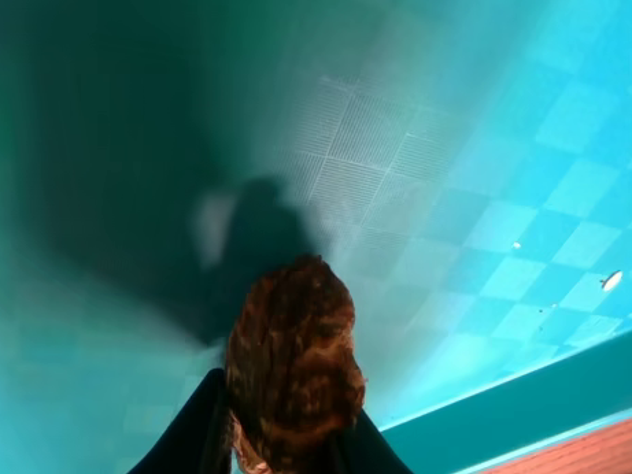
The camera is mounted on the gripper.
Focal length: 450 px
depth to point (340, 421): 6.9 centimeters.
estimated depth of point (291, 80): 6.9 centimeters.
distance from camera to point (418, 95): 7.6 centimeters.
